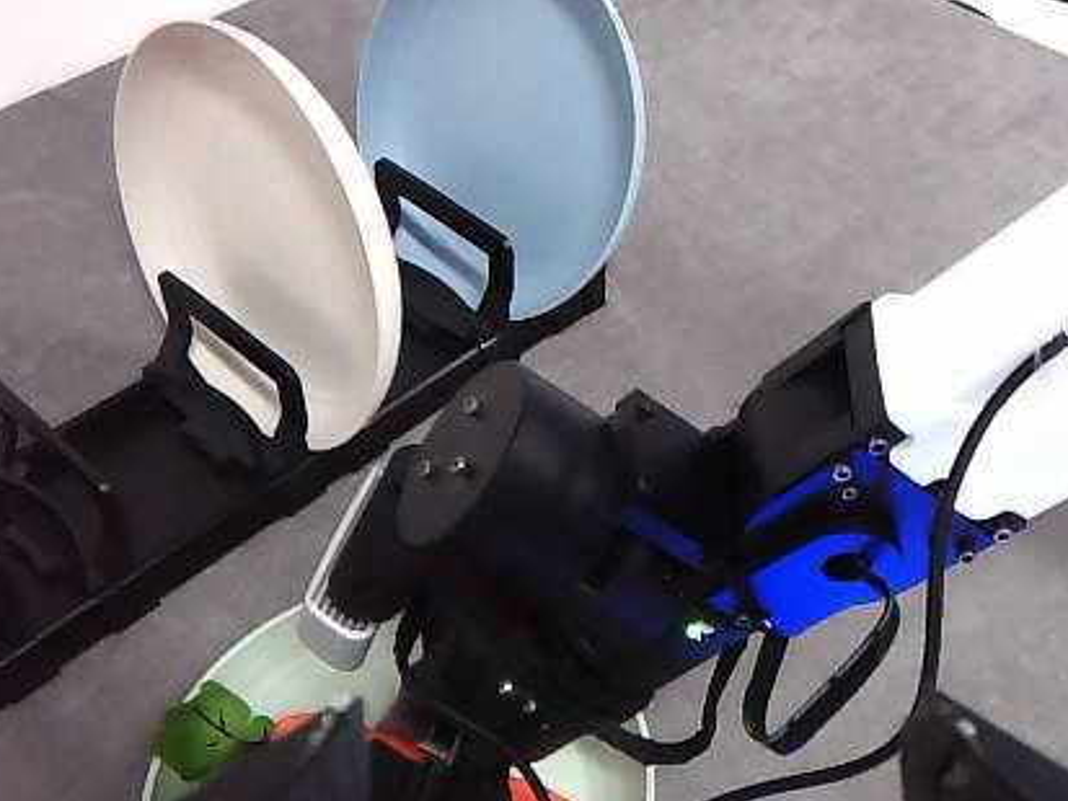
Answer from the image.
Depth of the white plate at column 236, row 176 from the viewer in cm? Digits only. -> 56.2
